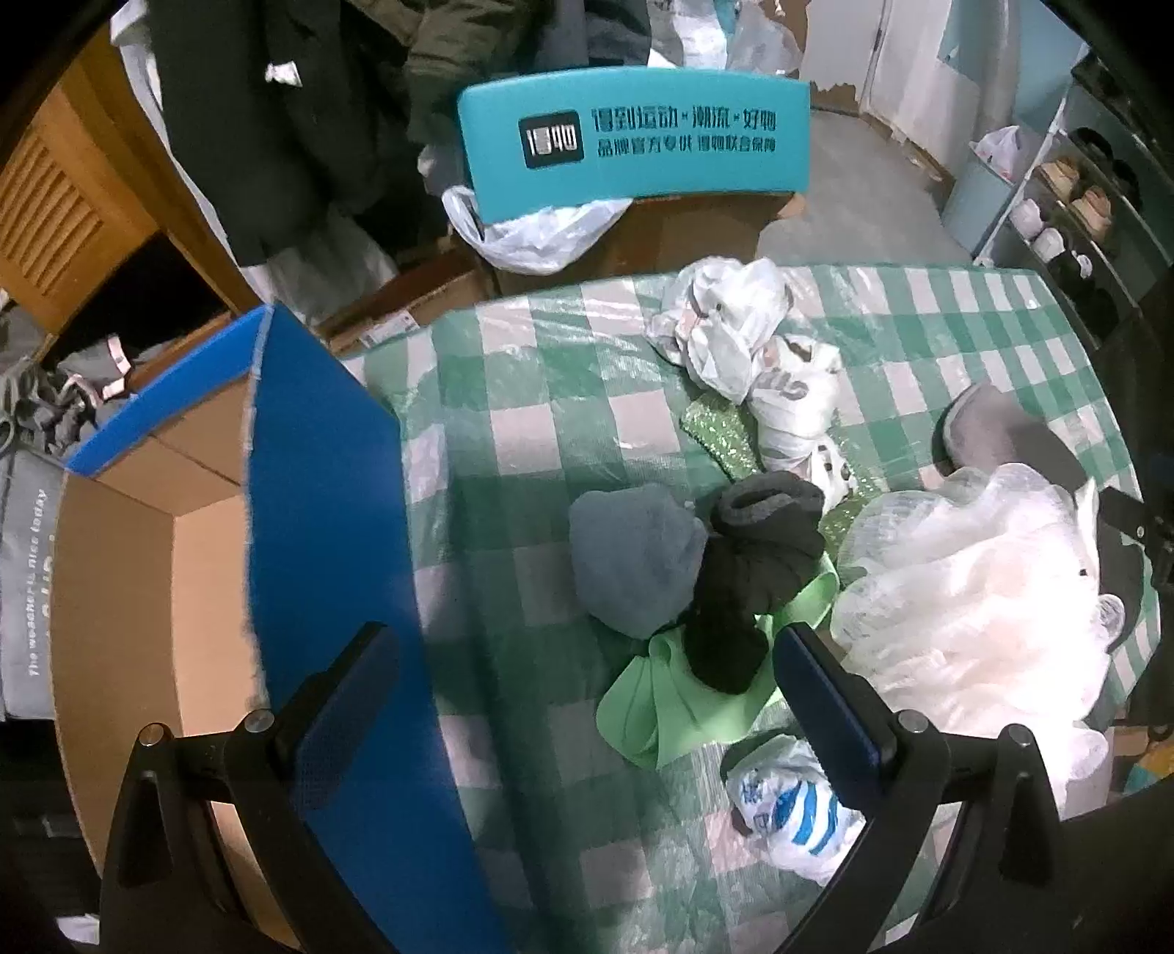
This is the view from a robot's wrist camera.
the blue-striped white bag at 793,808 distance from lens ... 12 centimetres
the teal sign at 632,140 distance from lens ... 31 centimetres
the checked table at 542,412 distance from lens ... 22 centimetres
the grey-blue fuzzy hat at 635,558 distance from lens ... 16 centimetres
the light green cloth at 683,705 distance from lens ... 17 centimetres
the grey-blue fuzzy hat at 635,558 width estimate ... 5 centimetres
